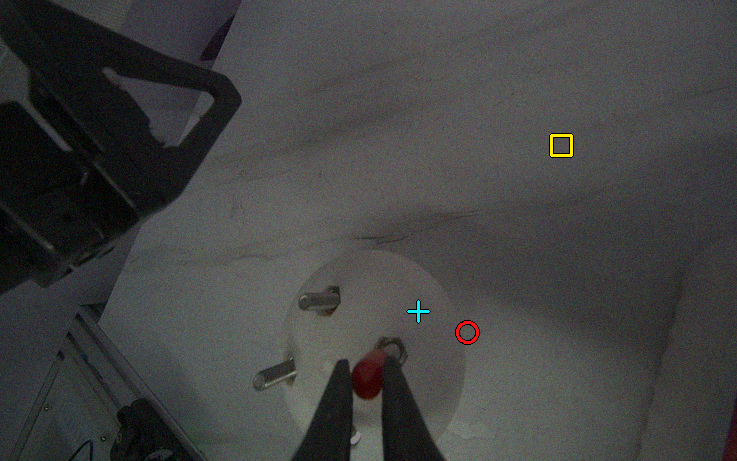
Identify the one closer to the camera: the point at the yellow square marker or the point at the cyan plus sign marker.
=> point at the cyan plus sign marker
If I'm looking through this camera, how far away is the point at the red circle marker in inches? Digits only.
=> 8.2
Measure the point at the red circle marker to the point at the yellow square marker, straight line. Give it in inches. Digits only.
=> 6.4
